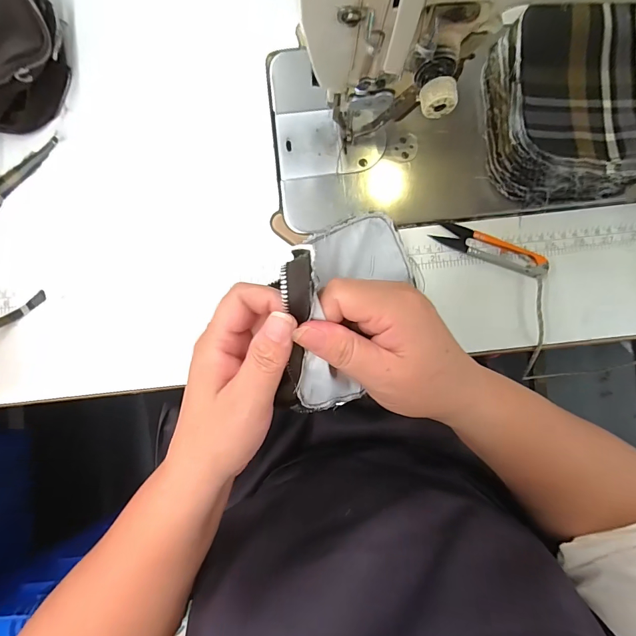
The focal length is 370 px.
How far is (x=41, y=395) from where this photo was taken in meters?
0.333

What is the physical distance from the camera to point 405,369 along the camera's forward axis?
20.7 centimetres

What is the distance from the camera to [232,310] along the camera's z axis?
0.717 feet

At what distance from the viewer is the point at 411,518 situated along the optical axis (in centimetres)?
26.0

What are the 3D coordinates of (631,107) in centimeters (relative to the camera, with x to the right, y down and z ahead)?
(24.5, -16.3, 31.2)

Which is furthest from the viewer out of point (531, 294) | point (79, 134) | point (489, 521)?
point (79, 134)

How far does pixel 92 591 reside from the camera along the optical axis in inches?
8.91

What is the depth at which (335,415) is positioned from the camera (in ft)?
1.538

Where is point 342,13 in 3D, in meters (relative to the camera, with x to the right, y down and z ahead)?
(0.012, -0.150, 0.202)

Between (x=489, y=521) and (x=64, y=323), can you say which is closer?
(x=489, y=521)

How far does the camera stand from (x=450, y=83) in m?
0.221

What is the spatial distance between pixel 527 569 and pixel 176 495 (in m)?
0.202

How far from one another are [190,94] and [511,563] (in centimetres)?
48.7

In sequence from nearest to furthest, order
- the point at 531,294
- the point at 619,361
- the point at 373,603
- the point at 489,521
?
the point at 373,603 < the point at 489,521 < the point at 531,294 < the point at 619,361

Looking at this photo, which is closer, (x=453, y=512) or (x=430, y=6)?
(x=430, y=6)

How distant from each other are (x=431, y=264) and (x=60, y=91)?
380 mm

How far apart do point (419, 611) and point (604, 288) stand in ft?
0.996

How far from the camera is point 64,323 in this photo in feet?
1.113

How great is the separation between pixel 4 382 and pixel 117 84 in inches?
11.88

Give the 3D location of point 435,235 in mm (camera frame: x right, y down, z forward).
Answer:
(106, -72, 345)

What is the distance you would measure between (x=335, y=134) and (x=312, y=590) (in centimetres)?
36.5

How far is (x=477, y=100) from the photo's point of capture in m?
0.359

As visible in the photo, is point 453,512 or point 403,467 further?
point 403,467
